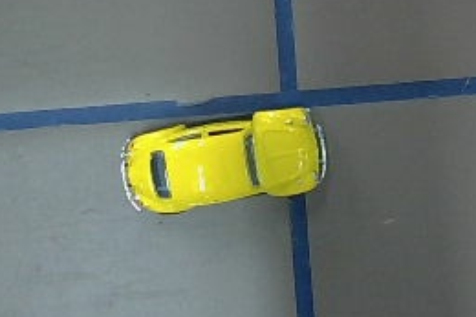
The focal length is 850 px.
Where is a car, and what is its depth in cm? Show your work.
Position in the image: (224, 162)
Edge pixels: (124, 176), (325, 146)
Size in the image = √((325 - 124)² + (176 - 146)²) = 203 px
Physical size ≈ 11.2 cm
Distance = focal length × physical size / size in the image = 850 × 11.2 / 203 = 46.9 cm
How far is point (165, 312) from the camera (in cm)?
48.9
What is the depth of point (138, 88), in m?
0.483
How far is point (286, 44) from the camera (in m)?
0.481
